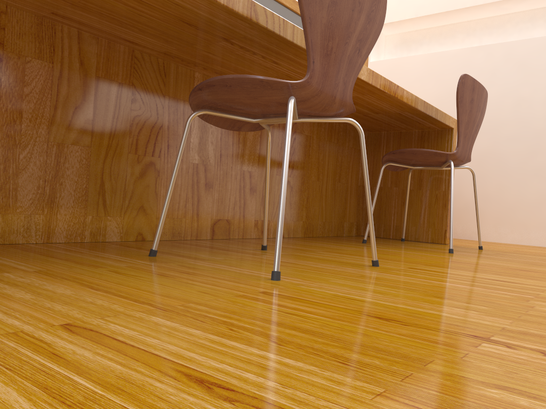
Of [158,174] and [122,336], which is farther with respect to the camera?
[158,174]

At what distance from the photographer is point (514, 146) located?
2.79 metres

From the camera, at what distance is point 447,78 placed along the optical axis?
120 inches

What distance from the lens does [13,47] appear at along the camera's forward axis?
1111 mm

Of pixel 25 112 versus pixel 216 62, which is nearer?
pixel 25 112

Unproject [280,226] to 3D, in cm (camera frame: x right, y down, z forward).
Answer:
(1, 4, 87)

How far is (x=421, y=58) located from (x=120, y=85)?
94.5 inches

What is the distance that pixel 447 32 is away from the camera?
129 inches

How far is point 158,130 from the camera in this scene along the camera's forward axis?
57.2 inches

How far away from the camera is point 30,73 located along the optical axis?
3.76 feet

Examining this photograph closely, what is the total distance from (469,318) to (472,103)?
1.45 metres

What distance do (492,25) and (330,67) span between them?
8.58 ft

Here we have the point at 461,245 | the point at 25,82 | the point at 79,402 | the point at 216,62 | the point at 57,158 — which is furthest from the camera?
the point at 461,245

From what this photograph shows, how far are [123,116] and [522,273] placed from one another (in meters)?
1.17

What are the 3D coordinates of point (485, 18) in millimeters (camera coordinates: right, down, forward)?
(1407, -1230, 3131)

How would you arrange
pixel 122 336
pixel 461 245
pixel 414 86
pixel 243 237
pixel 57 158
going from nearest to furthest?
pixel 122 336 < pixel 57 158 < pixel 243 237 < pixel 461 245 < pixel 414 86

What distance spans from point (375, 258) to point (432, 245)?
1054 millimetres

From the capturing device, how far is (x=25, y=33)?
1133 millimetres

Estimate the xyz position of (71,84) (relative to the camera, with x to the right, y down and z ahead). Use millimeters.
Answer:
(-524, -312, 1227)

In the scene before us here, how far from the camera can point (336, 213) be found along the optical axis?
2.32 meters

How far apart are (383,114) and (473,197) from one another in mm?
1209

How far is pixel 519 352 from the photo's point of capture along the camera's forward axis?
491 millimetres

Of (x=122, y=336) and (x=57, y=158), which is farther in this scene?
(x=57, y=158)
